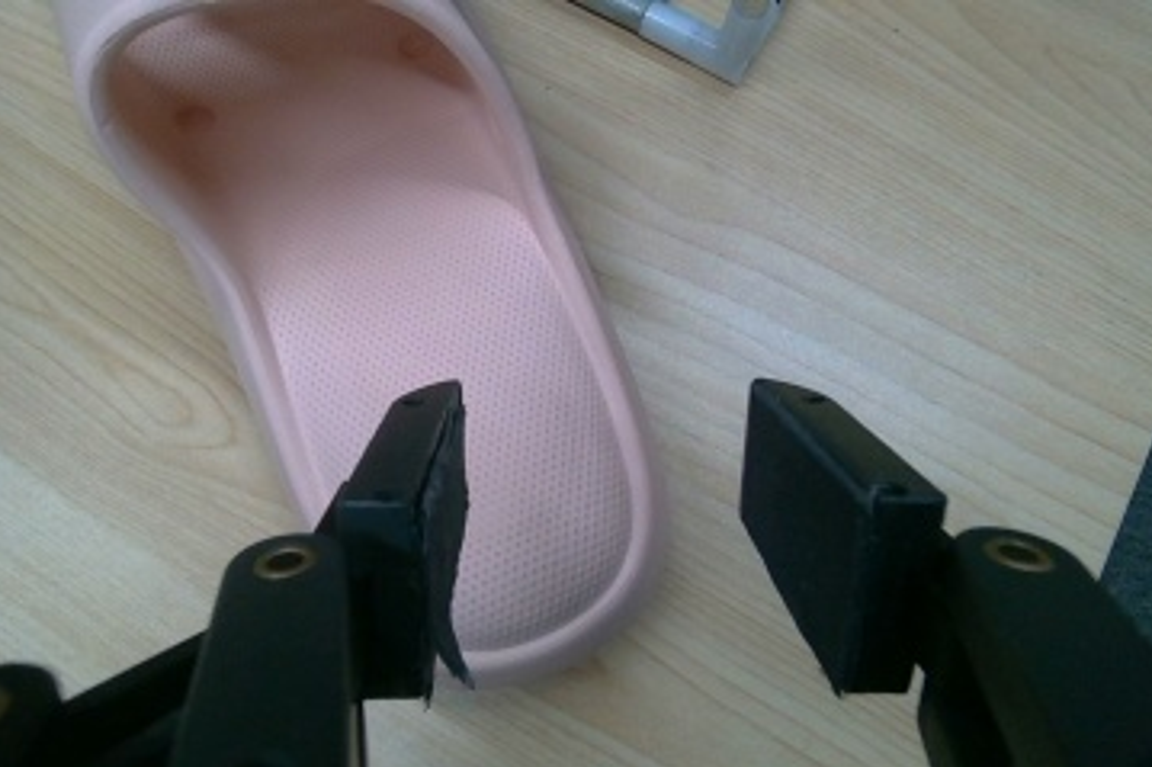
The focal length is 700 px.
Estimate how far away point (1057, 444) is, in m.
0.191
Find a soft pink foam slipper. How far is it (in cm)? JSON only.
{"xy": [306, 120], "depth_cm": 19.4}
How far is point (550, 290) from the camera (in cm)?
17.0
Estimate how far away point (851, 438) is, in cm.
8.3
